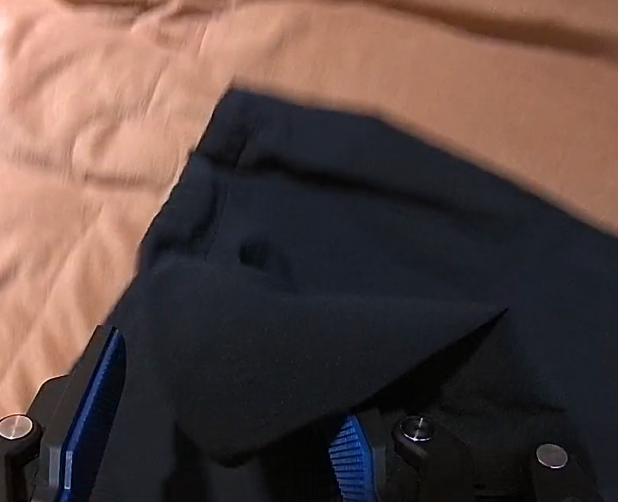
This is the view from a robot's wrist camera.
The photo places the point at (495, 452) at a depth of 3.2 inches.
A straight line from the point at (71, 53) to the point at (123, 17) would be 1.7 inches long.
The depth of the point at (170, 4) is 9.8 inches.
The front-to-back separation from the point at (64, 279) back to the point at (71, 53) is 1.6 inches.
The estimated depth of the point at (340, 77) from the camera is 8.5 inches.
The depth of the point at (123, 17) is 9.6 inches.
